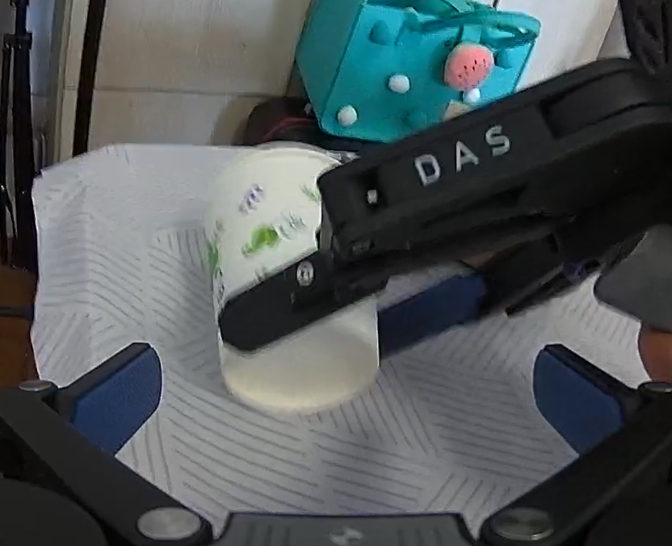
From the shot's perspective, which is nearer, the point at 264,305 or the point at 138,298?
the point at 264,305

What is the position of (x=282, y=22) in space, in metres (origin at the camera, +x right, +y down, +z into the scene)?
(-0.080, -0.366, 0.828)

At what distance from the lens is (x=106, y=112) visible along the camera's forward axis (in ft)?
2.62

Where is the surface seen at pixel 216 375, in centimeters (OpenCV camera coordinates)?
(-4.3, 3.7, 21.2)

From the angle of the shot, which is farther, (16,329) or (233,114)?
(16,329)

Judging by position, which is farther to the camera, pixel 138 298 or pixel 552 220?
pixel 138 298

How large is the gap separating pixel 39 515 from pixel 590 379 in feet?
0.34

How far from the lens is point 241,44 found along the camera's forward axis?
2.702ft

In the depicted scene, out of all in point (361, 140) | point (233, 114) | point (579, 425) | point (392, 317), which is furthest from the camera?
point (233, 114)

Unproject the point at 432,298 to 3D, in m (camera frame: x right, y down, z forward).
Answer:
(0.036, 0.010, 0.224)

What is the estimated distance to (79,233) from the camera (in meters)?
0.24

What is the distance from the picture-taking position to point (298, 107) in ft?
2.81

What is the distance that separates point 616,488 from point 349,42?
2.273ft

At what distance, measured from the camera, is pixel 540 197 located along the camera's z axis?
0.12 m

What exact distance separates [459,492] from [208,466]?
87mm

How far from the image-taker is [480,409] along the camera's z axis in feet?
0.78

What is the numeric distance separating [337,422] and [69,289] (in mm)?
113

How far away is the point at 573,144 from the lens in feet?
0.35

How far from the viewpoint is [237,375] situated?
19.9cm

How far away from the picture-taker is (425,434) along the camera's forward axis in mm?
220

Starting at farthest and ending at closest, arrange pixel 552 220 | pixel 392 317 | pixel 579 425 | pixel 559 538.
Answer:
pixel 392 317
pixel 552 220
pixel 579 425
pixel 559 538

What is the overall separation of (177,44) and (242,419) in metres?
0.71

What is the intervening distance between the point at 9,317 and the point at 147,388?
3.305ft
